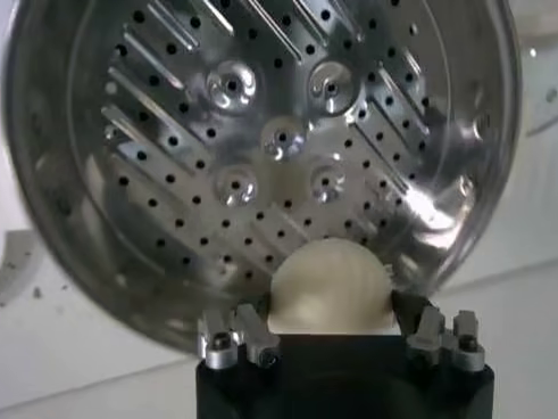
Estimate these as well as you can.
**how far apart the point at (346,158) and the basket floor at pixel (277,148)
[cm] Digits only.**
5.7

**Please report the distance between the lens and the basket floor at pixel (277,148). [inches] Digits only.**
11.4

